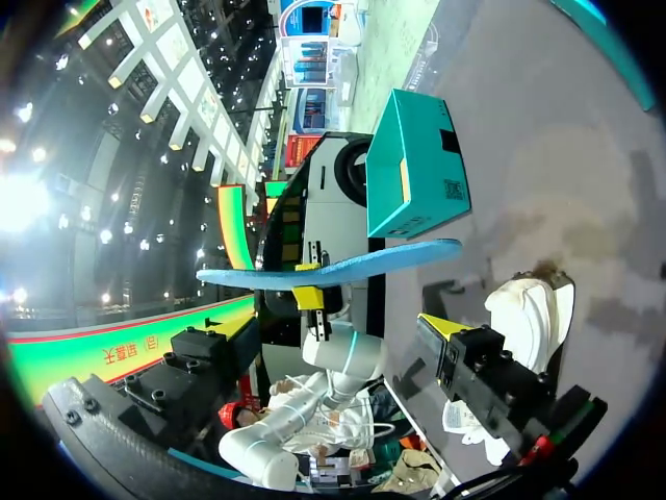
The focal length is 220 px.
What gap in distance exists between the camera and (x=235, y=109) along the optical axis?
6.234 metres

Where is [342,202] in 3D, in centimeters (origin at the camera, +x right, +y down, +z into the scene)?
(6.2, -47.6, 276.7)

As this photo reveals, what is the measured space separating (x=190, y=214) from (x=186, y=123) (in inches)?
106.30

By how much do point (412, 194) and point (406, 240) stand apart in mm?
394

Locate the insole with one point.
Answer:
[334,267]

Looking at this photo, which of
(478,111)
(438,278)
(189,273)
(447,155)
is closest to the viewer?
(478,111)

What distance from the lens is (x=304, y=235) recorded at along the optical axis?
2658 mm

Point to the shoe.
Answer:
(531, 301)

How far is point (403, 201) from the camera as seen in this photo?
75.6 centimetres

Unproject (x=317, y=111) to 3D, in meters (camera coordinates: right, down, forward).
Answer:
(-0.664, -4.247, 6.429)

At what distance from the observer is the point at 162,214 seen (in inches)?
178.31

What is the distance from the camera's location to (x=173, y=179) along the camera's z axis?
4.742 metres

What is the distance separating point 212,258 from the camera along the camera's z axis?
6.225 m

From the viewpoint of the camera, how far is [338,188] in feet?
9.152

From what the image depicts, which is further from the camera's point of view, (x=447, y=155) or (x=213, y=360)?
(x=447, y=155)

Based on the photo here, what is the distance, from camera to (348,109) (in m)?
5.758

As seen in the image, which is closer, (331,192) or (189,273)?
(331,192)

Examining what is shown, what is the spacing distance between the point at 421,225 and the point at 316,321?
38.3cm

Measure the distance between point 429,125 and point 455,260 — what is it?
303 millimetres
